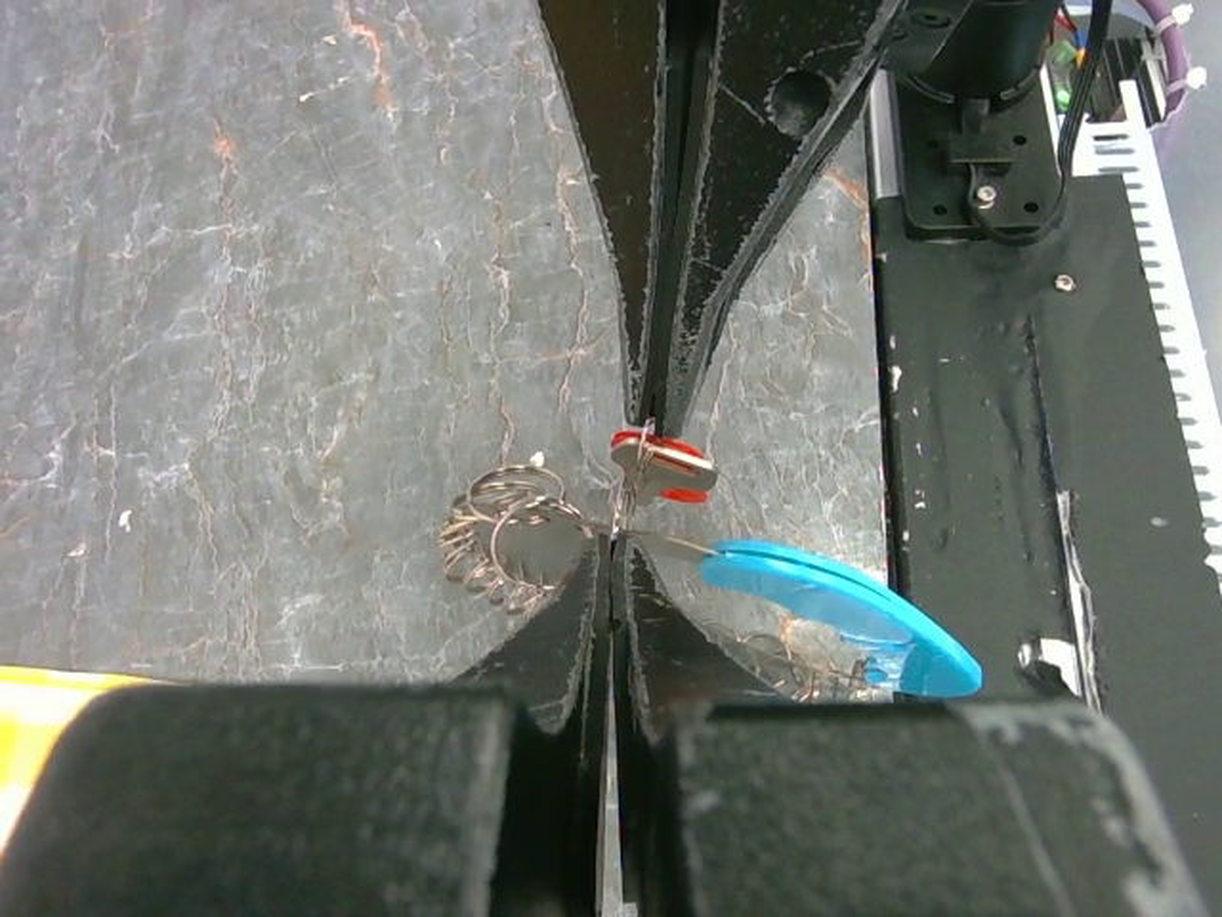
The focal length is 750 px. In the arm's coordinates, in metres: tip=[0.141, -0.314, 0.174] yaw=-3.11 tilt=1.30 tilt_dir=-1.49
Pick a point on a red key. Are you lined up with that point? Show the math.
Red key: pixel (663, 465)
Spot straight below the gripper: (686, 669)
Offset right in the image ~ 0.011 m (measured in the arm's xy plane; from this camera angle, the point appears left of the landing spot)
Offset up in the image ~ 0.017 m
Image right, in the arm's axes = (cos(yaw), sin(yaw)) = (cos(-3.11), sin(-3.11)) = (-1.000, -0.032)
Image up, in the arm's axes = (-sin(yaw), cos(yaw)) = (0.032, -1.000)
Move = offset right * image right + offset up * image up = 0.011 * (-1.000, -0.032) + 0.017 * (0.032, -1.000) = (-0.010, -0.017) m
Target = tip + move = (0.141, -0.314) + (-0.010, -0.017) = (0.131, -0.331) m
Length of the move = sqrt((-0.010)**2 + (-0.017)**2) = 0.01972 m
Lined up (within 0.02 m)? 0.01972 < 0.02, so yes
